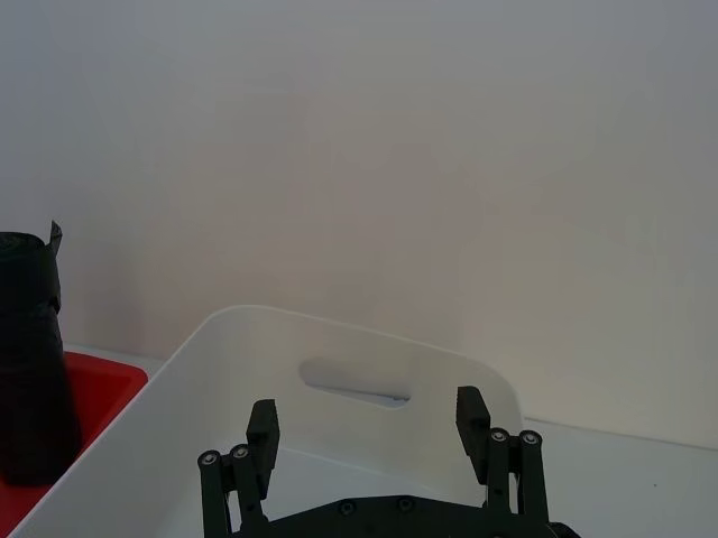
For this image, determine the depth of the spot at (214,368). [centimetres]
=> 28.4cm
Can you tell how far the spot at (412,189) is from the camera in centimetres?
=> 30.3cm
What's the z-distance of the spot at (86,165) from the camera in centimetres?
=> 31.3cm
I need to know: is the spot at (323,277) over 85cm from the camera?
=> No
Measure the straight-line distance from the spot at (214,368) to the spot at (447,239). [centimetres]
=> 18.2cm
For this image, determine the depth of the spot at (352,252). [centimetres]
=> 33.1cm
Between the spot at (323,277) and the spot at (412,189), how far is it in centimetres?
=> 9.7cm
